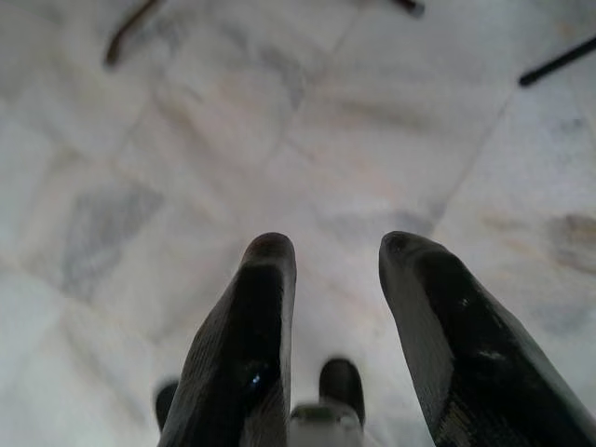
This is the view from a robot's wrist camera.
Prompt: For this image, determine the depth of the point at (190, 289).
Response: Approximately 68.0 cm

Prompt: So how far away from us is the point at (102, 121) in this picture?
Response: Approximately 80.9 cm

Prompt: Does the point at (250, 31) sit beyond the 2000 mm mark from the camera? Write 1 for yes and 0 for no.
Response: 0

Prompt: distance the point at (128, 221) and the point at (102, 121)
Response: Approximately 24.7 cm

